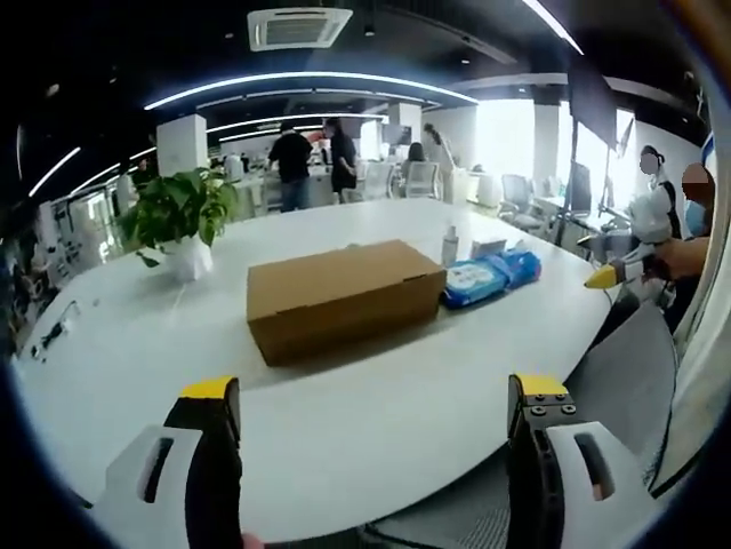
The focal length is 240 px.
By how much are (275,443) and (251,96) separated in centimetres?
566.3

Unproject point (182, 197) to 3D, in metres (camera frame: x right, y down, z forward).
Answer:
(-0.412, -0.160, 0.377)

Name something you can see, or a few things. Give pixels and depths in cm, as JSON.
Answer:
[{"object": "large white counter", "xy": [377, 423], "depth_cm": 23.6}, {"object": "potted plant", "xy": [175, 217], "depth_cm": 40.7}, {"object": "closed brown cardboard shoe box", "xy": [343, 300], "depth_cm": 30.6}]

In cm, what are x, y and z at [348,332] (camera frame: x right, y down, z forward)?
(-3.6, 8.5, 33.5)

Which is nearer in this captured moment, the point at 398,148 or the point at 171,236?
the point at 171,236

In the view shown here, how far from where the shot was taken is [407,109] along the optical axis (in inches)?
207.20

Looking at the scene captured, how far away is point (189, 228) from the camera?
17.94 inches

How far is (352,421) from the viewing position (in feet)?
0.782

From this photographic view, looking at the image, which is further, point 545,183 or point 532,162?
point 532,162

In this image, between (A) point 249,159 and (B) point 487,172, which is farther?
(A) point 249,159

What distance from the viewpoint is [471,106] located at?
14.723ft

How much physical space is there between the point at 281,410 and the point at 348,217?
2.726 ft

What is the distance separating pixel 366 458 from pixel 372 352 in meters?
0.161

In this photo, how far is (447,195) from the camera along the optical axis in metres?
4.020

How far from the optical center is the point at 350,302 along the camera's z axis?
0.312 meters

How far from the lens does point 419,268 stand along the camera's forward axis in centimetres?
37.0

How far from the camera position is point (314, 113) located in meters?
5.141

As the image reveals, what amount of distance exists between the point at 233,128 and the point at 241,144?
0.527 meters
